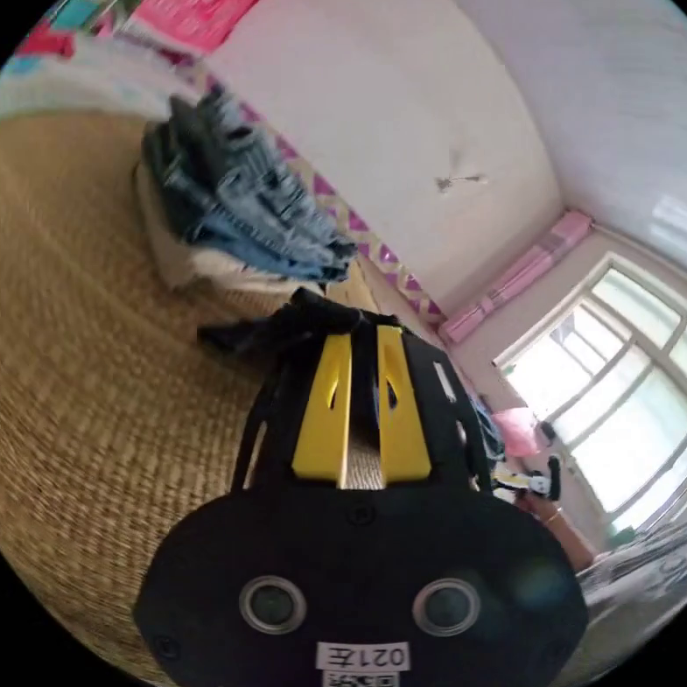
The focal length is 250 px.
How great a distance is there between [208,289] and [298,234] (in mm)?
172

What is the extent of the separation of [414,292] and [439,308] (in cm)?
49.1

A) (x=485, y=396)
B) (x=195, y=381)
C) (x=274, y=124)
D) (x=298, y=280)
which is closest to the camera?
(x=195, y=381)

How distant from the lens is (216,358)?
25.9cm

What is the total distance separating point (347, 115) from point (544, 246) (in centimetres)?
279.3

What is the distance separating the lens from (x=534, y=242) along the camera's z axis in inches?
100.99

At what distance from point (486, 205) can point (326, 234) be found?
2783 millimetres

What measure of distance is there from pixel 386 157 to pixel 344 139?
43.8cm

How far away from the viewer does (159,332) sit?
0.710ft

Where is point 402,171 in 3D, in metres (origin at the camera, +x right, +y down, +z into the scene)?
(0.549, -1.681, 2.012)

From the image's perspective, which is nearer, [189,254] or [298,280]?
[189,254]

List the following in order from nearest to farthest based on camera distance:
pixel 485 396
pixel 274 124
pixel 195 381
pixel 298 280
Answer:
pixel 195 381 < pixel 298 280 < pixel 274 124 < pixel 485 396

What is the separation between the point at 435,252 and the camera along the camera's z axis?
8.587 ft

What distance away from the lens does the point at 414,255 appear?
8.577 feet

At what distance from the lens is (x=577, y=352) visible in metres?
1.947

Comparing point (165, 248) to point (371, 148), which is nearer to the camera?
point (165, 248)

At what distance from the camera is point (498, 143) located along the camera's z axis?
68.96 inches

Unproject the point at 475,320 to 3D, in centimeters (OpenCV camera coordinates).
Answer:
(166.1, -27.0, 281.5)

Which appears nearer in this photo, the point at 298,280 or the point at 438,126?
the point at 298,280

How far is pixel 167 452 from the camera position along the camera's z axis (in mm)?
158

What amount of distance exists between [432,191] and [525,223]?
4.759 ft

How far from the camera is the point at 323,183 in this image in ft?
6.613

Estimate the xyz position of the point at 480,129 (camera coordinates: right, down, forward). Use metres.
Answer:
(1.370, -2.192, 1.660)
